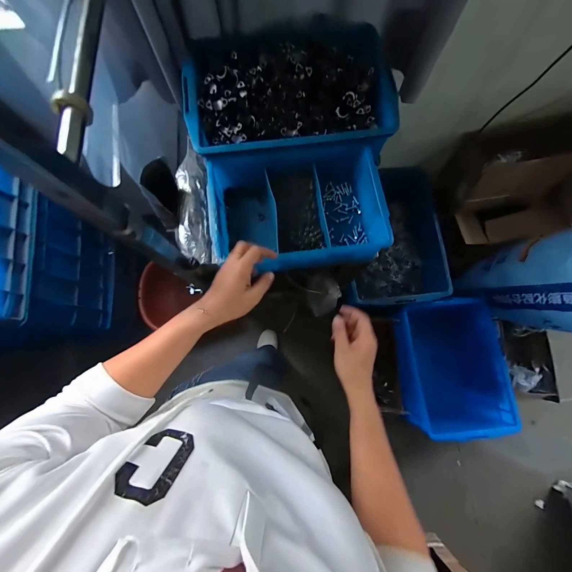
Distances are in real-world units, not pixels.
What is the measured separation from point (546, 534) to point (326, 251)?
2045 mm

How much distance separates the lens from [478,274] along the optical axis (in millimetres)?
1176

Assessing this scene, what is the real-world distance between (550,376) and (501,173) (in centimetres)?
91.7

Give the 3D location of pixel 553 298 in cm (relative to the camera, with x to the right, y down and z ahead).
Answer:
(92.2, 4.4, 89.5)

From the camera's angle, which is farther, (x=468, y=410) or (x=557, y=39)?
(x=468, y=410)

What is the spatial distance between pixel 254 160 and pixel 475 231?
116.6cm

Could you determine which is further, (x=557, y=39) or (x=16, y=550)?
(x=557, y=39)

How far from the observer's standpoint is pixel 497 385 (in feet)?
3.910

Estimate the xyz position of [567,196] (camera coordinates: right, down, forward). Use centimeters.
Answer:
(112.5, -35.8, 104.0)

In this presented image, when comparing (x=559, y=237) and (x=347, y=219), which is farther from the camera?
(x=559, y=237)

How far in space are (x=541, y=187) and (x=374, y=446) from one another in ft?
4.384

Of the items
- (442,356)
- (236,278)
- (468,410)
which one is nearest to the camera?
(236,278)

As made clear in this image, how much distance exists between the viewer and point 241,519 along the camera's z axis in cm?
17.3

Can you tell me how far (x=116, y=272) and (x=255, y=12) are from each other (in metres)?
1.113

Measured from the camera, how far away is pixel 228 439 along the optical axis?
8.92 inches

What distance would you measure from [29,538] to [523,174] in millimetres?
1570

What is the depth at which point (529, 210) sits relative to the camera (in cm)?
113.3

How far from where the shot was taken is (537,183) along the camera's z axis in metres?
1.078

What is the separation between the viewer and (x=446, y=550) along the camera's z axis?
3.931ft

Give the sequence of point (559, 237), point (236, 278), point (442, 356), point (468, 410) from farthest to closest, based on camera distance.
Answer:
point (442, 356), point (468, 410), point (559, 237), point (236, 278)

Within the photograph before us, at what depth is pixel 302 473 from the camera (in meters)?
0.239

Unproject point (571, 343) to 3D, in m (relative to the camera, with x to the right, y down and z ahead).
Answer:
(1.615, 0.322, 1.468)

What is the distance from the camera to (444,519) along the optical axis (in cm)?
131.4
